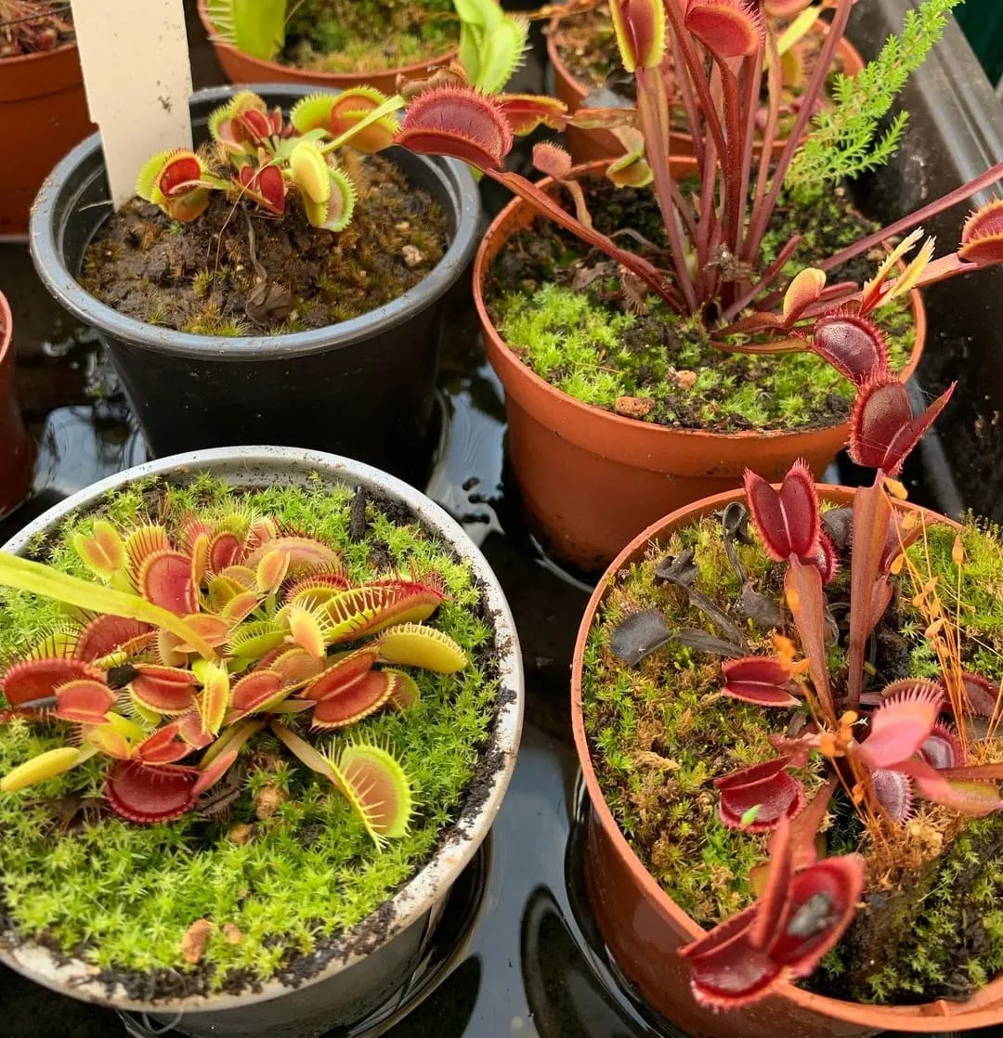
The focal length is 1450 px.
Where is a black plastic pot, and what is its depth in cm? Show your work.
Location: (270, 371)
Edges: (36, 265), (432, 381)
Size in pixels = sqrt((432 - 36)**2 + (381 - 265)**2) = 413 px
True size ~ 8.8 cm
Distance from the camera = focal length * true size / size in pixels = 1450 * 8.8 / 413 = 30.9 cm
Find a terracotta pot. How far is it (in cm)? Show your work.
Location: (617, 451)
Edges: (504, 405), (819, 473)
Size in pixels = sqrt((819 - 504)**2 + (473 - 405)**2) = 322 px
True size ~ 6.8 cm
Distance from the camera = focal length * true size / size in pixels = 1450 * 6.8 / 322 = 30.6 cm
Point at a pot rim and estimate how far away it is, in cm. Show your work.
Location: (246, 344)
Edges: (34, 264), (467, 264)
Size in pixels = 467 - 34 = 433 px
True size ~ 8.9 cm
Distance from the camera = focal length * true size / size in pixels = 1450 * 8.9 / 433 = 29.8 cm
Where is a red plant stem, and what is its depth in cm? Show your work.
Location: (660, 169)
Edges: (642, 68), (692, 313)
Size in pixels = sqrt((692 - 642)**2 + (313 - 68)**2) = 250 px
True size ~ 5.3 cm
Distance from the camera = focal length * true size / size in pixels = 1450 * 5.3 / 250 = 30.7 cm
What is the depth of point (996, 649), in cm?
26.4
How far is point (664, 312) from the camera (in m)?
0.32
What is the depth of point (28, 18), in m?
0.37
